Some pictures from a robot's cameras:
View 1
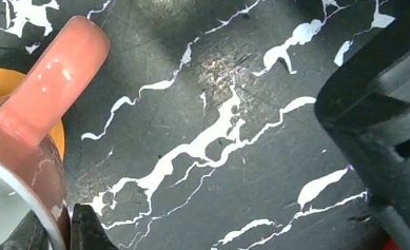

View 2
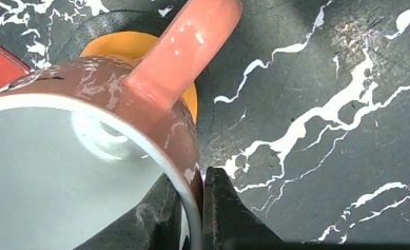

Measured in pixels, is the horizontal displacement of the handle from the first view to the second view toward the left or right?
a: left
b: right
b
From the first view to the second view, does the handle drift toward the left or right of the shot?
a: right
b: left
a
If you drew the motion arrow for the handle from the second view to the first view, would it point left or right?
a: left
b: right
a
